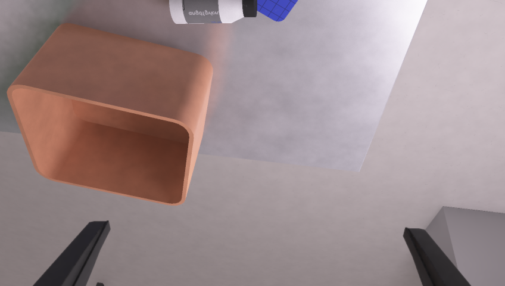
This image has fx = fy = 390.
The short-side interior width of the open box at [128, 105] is 18.4 centimeters.
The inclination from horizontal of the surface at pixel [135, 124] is 0°.
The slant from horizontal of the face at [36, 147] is 90°.
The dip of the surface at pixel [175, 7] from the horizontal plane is 21°.
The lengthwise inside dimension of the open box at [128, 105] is 21.0 centimeters.
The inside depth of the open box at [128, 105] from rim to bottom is 12.2 centimeters.
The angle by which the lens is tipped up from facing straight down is 49°.
